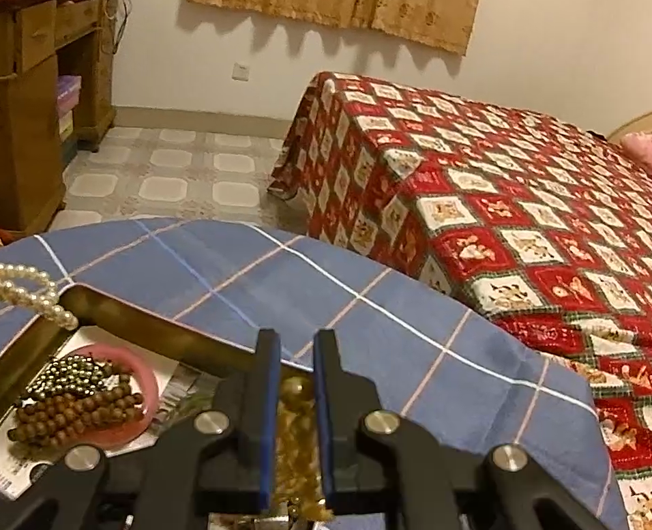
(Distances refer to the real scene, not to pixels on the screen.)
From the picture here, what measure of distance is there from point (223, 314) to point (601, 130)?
2.701m

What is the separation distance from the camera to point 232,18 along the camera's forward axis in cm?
176.6

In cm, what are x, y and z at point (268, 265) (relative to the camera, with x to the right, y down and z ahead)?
(-5.2, 0.1, 37.6)

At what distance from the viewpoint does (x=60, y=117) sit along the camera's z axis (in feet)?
4.032

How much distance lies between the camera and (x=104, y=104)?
5.582 ft

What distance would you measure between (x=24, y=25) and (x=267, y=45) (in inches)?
54.92

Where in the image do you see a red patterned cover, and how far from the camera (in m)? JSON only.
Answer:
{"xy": [542, 234], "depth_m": 0.560}

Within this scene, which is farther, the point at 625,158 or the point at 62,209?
the point at 625,158

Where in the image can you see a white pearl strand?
(28, 293)

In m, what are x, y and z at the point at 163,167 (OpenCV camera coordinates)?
(-0.714, -0.426, 1.706)

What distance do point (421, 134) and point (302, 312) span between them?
0.641 meters

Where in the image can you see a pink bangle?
[143, 389]

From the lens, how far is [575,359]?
36.7 centimetres

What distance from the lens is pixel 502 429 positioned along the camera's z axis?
0.280 metres

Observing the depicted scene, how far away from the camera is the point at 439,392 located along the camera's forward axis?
0.307 metres

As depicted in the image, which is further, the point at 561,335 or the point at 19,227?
the point at 19,227

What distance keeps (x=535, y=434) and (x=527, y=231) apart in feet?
1.195

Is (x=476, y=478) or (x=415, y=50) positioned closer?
(x=476, y=478)

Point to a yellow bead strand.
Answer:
(297,443)

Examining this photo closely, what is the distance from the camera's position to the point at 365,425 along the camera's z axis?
0.075 m

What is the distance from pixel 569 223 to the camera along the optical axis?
63.7cm
